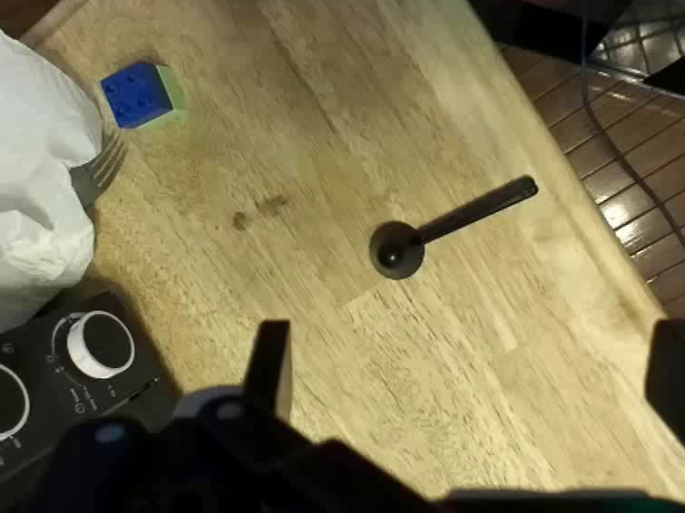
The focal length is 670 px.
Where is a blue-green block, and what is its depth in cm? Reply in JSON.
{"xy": [137, 97], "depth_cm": 41.7}
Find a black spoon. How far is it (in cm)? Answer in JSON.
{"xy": [396, 251], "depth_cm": 41.8}
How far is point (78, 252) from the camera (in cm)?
45.6
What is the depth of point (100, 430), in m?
0.107
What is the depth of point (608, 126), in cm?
120.1
